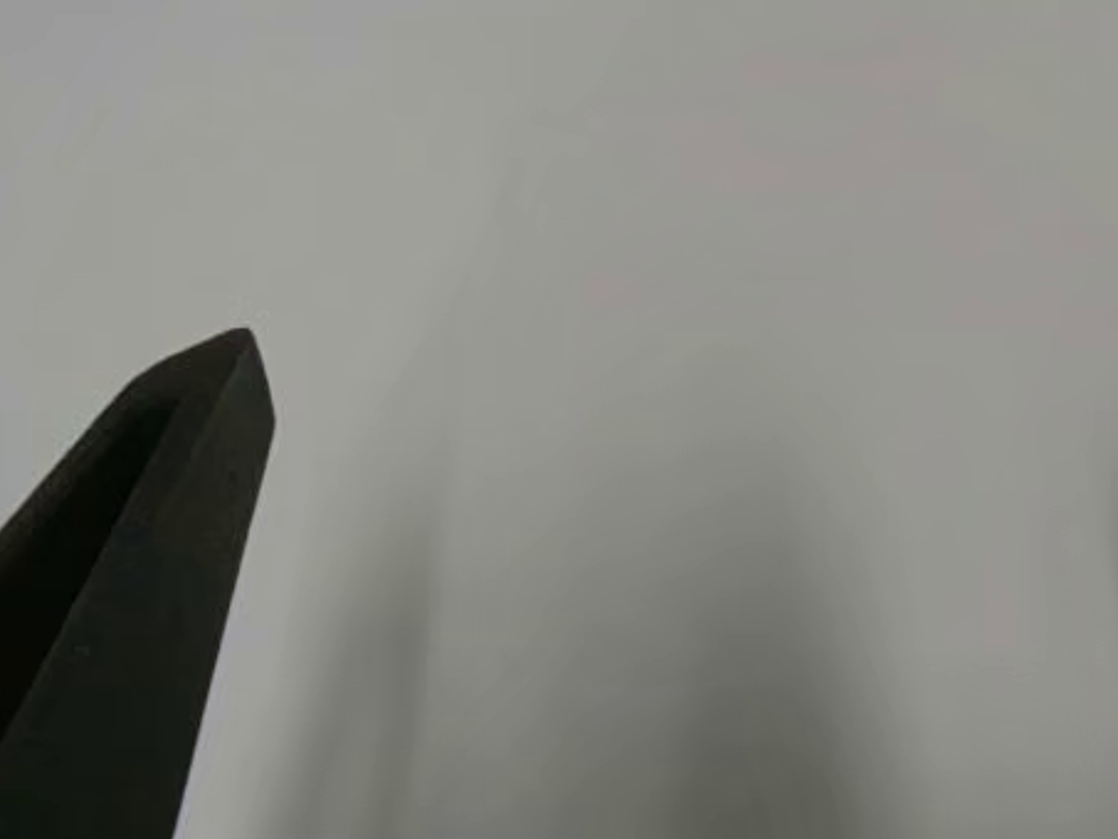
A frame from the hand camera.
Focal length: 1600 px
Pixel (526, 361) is 0.0 centimetres above the table.
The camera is 17.8 centimetres above the table.
